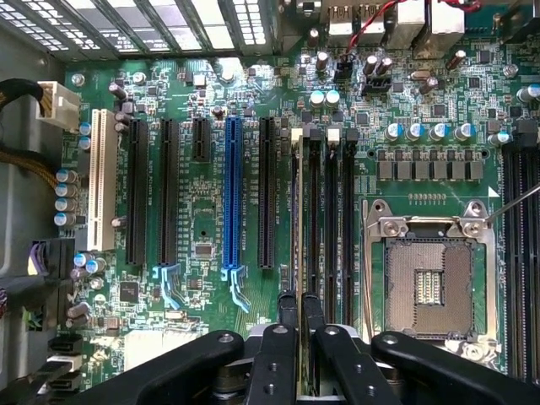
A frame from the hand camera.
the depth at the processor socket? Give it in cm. 19.3cm
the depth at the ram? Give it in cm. 20.1cm
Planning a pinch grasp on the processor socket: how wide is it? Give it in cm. 4.8cm
